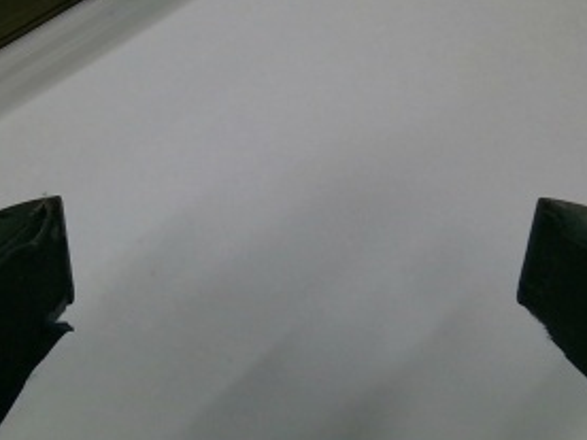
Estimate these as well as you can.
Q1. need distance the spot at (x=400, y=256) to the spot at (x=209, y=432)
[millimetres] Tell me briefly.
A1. The spot at (x=400, y=256) and the spot at (x=209, y=432) sit about 79 millimetres from each other.

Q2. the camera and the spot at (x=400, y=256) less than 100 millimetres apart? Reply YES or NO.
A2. NO.

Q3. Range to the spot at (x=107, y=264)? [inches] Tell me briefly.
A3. The distance from the camera to the spot at (x=107, y=264) is 6.1 inches.

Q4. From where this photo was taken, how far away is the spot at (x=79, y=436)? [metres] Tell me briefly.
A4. The spot at (x=79, y=436) is at a depth of 0.131 metres.

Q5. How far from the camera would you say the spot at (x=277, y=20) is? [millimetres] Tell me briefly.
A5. The z-distance from the camera to the spot at (x=277, y=20) is 208 millimetres.

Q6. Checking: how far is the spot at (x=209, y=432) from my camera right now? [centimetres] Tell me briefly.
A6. The spot at (x=209, y=432) appears at a camera distance of 13.0 centimetres.

